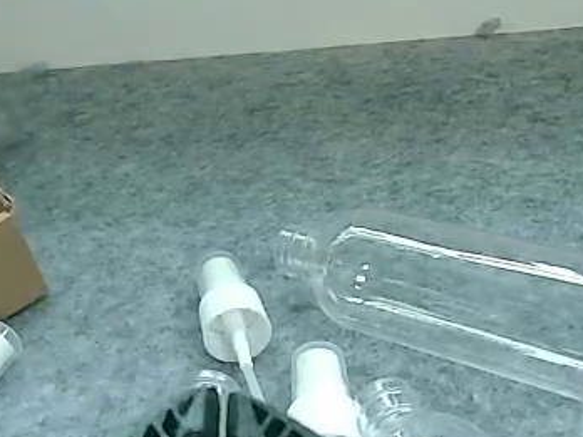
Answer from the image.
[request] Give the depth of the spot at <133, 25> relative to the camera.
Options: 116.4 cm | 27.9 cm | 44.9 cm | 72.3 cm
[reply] 44.9 cm
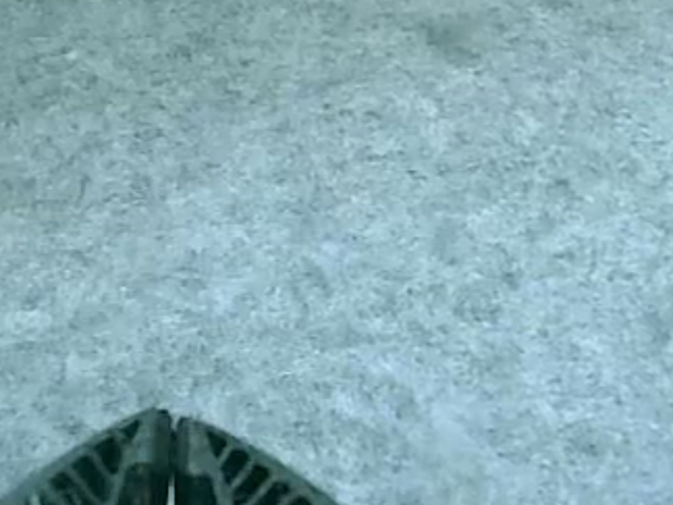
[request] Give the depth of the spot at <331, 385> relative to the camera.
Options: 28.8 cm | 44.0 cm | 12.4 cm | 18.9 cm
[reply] 18.9 cm
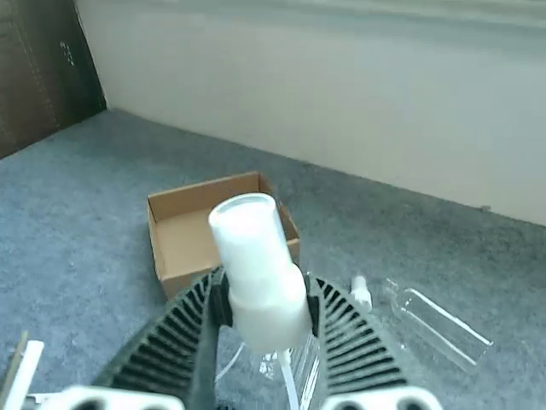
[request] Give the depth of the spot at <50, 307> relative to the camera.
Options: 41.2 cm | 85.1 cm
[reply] 41.2 cm
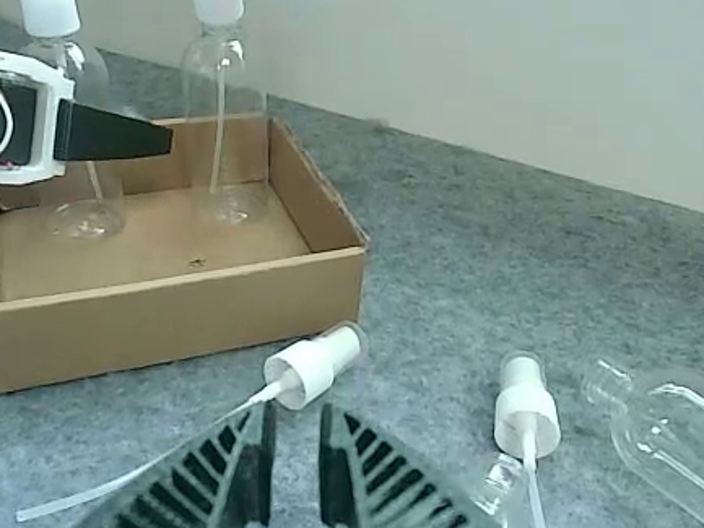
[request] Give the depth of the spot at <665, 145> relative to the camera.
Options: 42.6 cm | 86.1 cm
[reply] 42.6 cm
